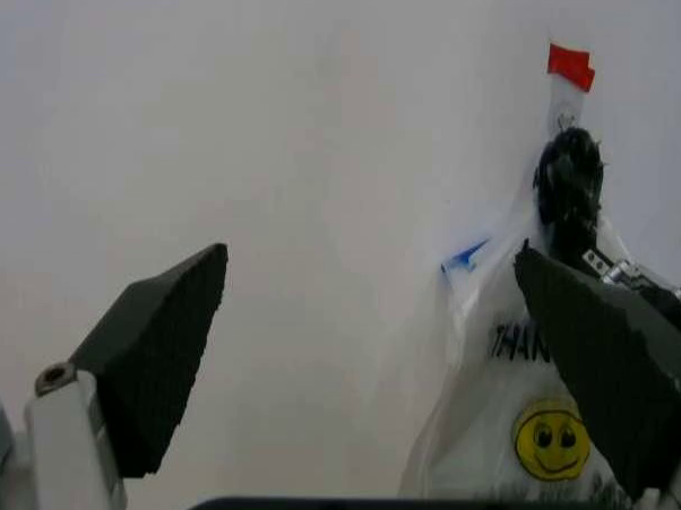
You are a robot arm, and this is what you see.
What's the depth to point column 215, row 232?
The depth is 39.1 cm.
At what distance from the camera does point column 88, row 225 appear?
Close to 37.5 cm.
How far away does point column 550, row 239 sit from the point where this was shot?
Approximately 40.3 cm.
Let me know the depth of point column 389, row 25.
About 39.6 cm from the camera.
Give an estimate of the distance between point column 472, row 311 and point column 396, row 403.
About 13.1 cm.
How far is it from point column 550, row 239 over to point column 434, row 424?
Straight line: 20.1 cm.
